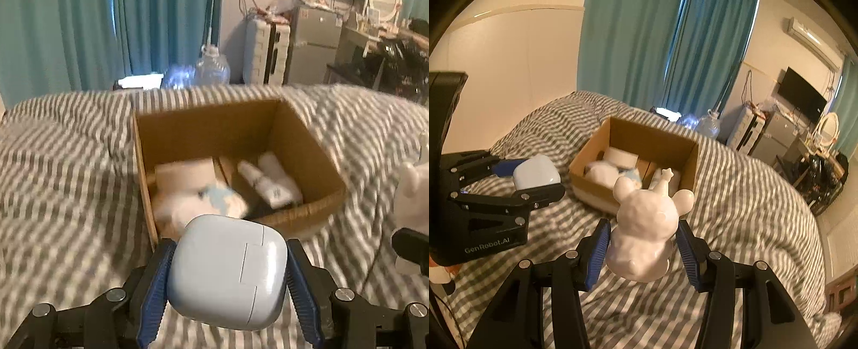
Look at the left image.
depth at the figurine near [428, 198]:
13.0 cm
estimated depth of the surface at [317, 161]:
31.3 cm
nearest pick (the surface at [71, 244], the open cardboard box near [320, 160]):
the surface at [71, 244]
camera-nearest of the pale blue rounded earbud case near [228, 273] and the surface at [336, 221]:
the pale blue rounded earbud case near [228, 273]
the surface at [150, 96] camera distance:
59.1 cm
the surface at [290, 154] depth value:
36.5 cm
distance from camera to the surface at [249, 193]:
37.2 cm
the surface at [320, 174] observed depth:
31.0 cm
